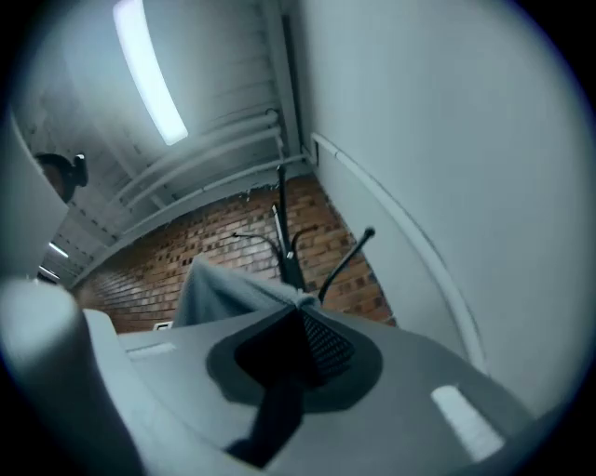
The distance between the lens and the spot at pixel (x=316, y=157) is 37.7 in.
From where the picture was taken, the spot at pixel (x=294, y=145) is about 46.4 in away.
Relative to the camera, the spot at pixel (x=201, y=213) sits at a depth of 43.6 in.
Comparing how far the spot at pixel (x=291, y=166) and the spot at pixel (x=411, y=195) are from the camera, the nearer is the spot at pixel (x=411, y=195).
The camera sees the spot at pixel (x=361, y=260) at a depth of 28.2 in.
